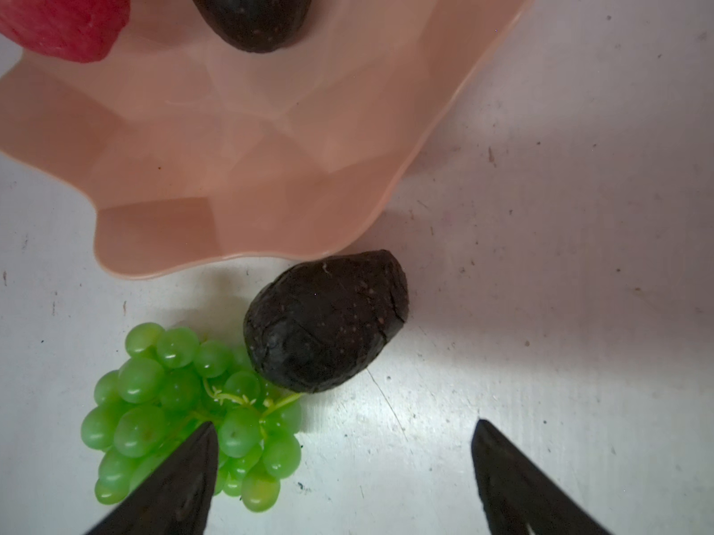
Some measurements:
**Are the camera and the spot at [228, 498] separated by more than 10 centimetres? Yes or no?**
Yes

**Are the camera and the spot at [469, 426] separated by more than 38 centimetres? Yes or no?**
No

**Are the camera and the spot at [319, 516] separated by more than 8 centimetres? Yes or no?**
Yes

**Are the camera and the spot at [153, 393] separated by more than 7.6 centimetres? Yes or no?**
Yes

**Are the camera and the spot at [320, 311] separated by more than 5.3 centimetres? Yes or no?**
Yes

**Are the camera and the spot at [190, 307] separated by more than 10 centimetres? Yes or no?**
Yes

